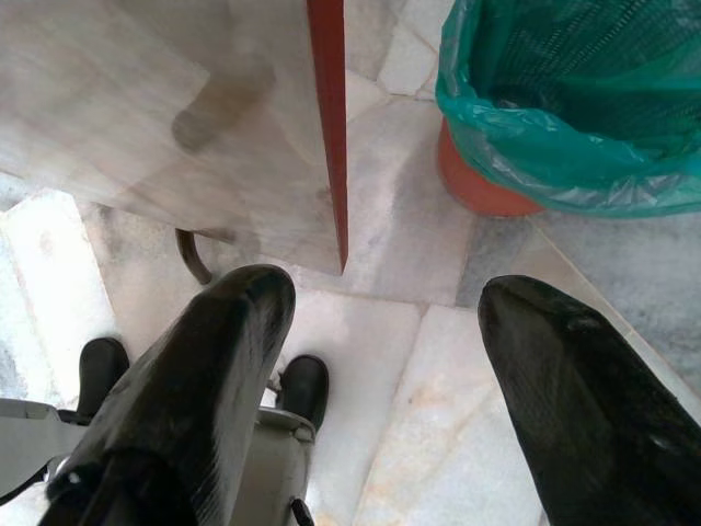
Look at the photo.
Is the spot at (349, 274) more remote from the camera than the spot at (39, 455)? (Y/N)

Y

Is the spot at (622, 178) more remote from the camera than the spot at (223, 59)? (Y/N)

Y

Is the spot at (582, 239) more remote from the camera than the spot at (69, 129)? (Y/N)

Y

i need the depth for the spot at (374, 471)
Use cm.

Roughly 62.4 centimetres

